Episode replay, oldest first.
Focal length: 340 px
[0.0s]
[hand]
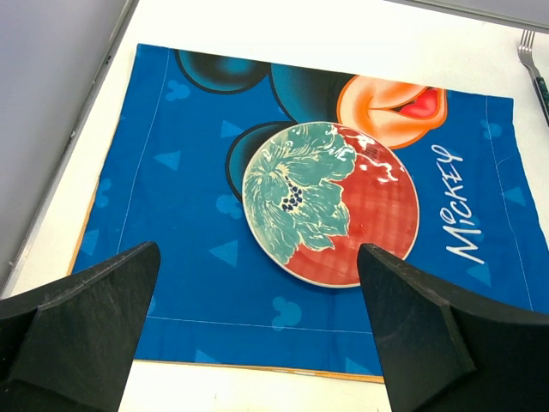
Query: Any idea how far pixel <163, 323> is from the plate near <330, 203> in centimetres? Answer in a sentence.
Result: distance from pixel <163, 323> to the plate near <330, 203> is roughly 23.4 cm
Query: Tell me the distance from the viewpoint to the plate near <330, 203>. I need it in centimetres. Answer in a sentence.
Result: The plate near <330, 203> is at a depth of 41.5 cm.
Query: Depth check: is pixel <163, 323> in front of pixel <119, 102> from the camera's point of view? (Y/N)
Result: Y.
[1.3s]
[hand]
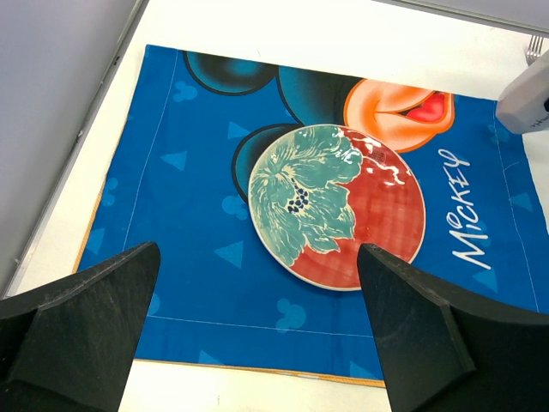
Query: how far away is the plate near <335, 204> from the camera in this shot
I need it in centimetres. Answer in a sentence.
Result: In this image, the depth of the plate near <335, 204> is roughly 41.5 cm.
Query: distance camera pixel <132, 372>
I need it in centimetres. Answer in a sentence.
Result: Measured from the camera, pixel <132, 372> is 32.7 cm away.
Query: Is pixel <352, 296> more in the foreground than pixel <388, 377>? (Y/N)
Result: N.
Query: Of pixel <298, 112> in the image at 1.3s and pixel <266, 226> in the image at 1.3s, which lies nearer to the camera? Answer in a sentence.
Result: Between pixel <298, 112> in the image at 1.3s and pixel <266, 226> in the image at 1.3s, the lens is nearest to pixel <266, 226> in the image at 1.3s.
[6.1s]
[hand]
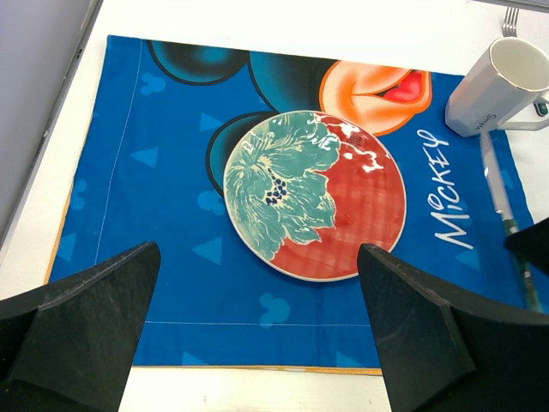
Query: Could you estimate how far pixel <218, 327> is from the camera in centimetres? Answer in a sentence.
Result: The distance between the lens and pixel <218, 327> is 34.4 cm.
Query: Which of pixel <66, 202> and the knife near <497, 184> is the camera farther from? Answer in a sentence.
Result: Of pixel <66, 202> and the knife near <497, 184>, the more distant from the viewpoint is the knife near <497, 184>.
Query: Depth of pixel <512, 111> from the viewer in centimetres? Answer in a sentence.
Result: The camera's distance to pixel <512, 111> comes out to 40.5 cm.
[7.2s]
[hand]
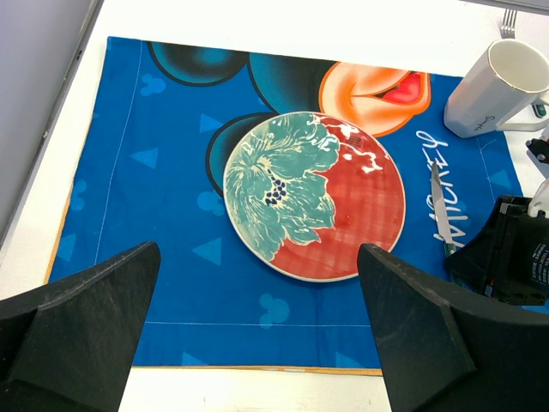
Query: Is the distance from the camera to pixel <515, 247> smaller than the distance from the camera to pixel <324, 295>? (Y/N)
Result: Y.
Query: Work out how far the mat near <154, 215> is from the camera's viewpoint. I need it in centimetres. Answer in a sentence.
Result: The camera sees the mat near <154, 215> at a depth of 38.0 cm.
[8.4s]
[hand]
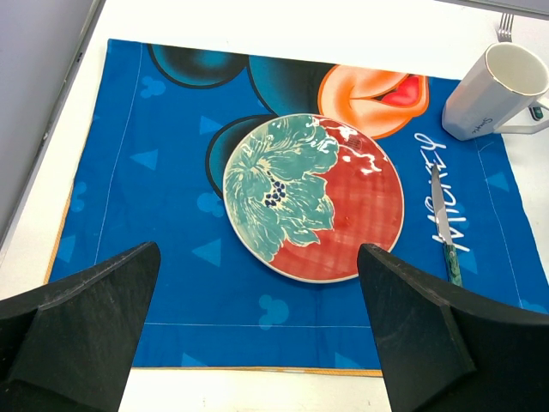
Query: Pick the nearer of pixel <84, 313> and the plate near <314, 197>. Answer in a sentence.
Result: Looking at pixel <84, 313> and the plate near <314, 197>, what sits nearer the lens is pixel <84, 313>.
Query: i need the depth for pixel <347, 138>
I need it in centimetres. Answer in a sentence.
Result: The camera sees pixel <347, 138> at a depth of 43.6 cm.
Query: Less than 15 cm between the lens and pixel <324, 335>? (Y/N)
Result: N.
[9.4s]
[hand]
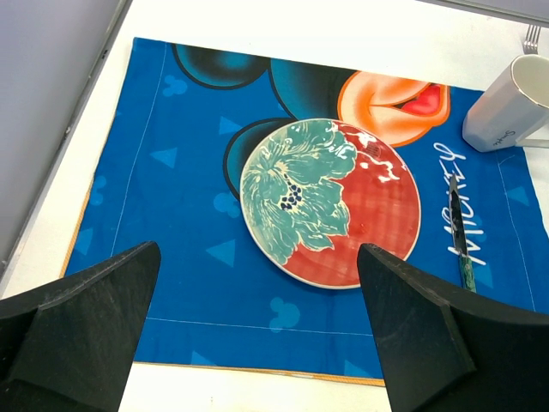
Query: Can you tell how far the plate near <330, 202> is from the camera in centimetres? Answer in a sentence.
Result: The camera is separated from the plate near <330, 202> by 40.7 cm.
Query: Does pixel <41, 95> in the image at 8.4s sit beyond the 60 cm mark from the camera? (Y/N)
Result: N.
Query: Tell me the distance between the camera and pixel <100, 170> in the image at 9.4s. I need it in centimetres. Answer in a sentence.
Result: The estimated depth of pixel <100, 170> in the image at 9.4s from the camera is 39.8 cm.
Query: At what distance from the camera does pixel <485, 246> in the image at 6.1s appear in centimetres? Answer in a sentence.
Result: Seen from the camera, pixel <485, 246> in the image at 6.1s lies at a depth of 41.3 cm.
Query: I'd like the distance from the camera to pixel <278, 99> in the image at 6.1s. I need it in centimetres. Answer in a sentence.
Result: The range from the camera to pixel <278, 99> in the image at 6.1s is 46.1 cm.
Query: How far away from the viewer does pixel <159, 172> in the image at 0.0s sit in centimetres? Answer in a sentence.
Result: Judging by eye, pixel <159, 172> in the image at 0.0s is 41.4 cm from the camera.
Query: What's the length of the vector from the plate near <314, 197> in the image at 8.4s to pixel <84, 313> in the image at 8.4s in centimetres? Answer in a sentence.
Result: A straight line from the plate near <314, 197> in the image at 8.4s to pixel <84, 313> in the image at 8.4s would be 33.7 cm long.
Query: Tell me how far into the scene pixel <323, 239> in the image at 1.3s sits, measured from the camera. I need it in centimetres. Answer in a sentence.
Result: From where the picture was taken, pixel <323, 239> in the image at 1.3s is about 39.3 cm away.
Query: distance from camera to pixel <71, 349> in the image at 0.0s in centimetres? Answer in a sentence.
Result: In camera coordinates, pixel <71, 349> in the image at 0.0s has a depth of 8.4 cm.
